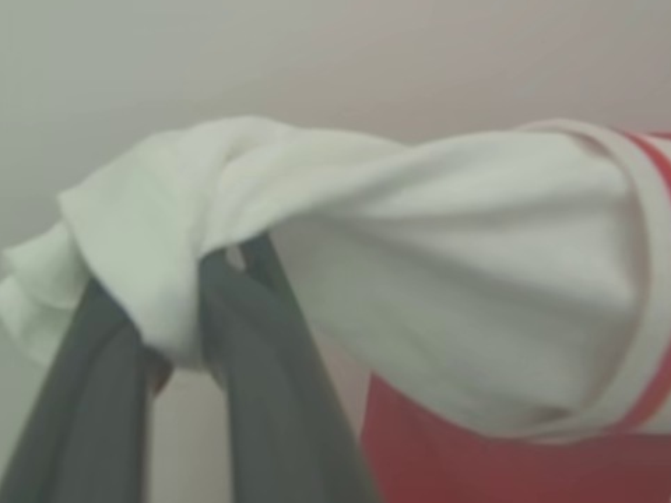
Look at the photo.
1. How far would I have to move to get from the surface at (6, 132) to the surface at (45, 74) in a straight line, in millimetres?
Roughly 30 millimetres
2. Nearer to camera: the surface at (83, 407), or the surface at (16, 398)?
The surface at (83, 407)
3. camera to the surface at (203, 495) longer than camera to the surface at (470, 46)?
Yep
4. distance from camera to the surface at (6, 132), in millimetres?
Roughly 252 millimetres
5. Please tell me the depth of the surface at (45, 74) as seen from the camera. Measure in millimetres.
Roughly 242 millimetres
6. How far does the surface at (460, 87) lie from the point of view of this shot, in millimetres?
Roughly 279 millimetres
